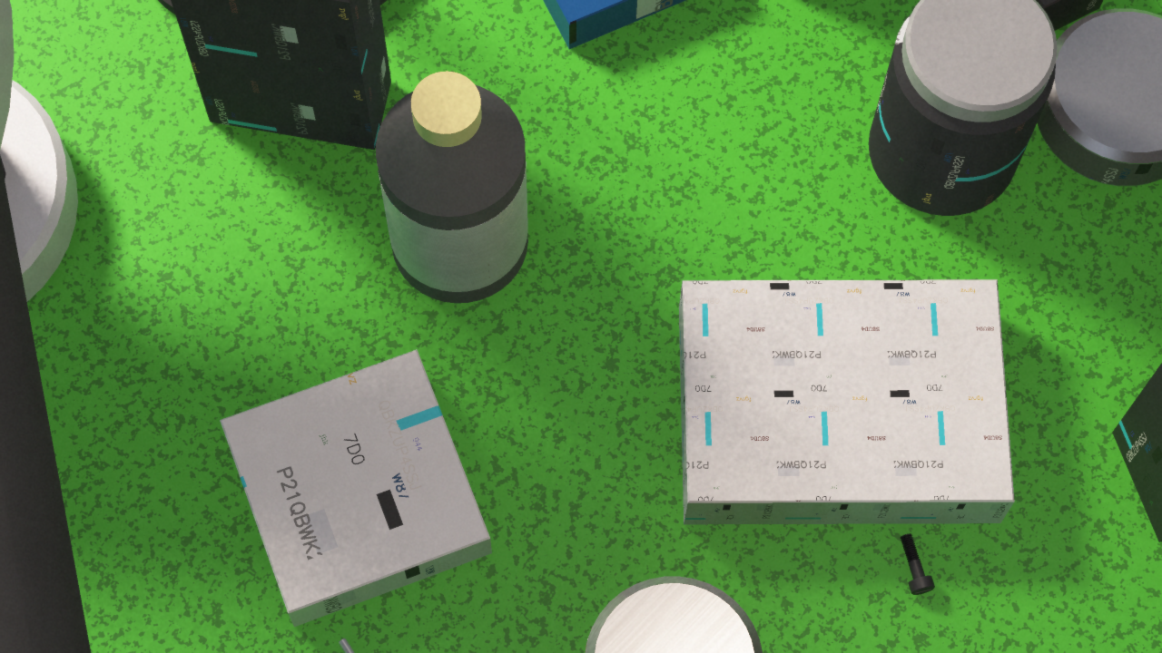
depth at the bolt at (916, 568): 42.1 inches
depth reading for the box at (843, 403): 42.0 inches
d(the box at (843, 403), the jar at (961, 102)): 5.8 inches
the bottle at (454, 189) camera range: 40.0 inches
